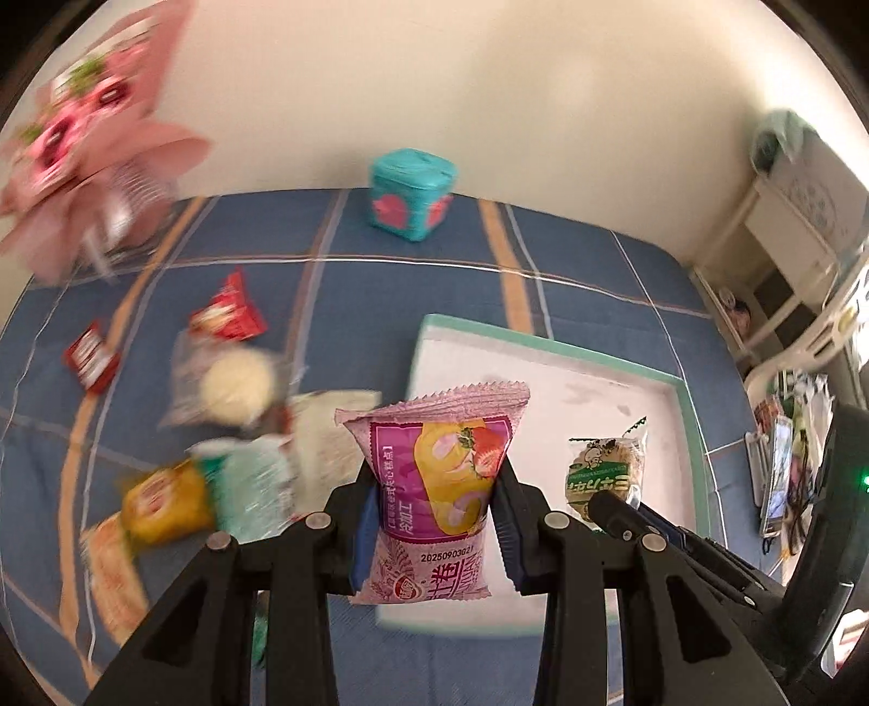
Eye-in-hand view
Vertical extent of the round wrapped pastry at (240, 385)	4.4 cm
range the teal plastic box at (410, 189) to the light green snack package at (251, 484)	29.9 cm
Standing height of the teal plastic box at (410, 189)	8.3 cm
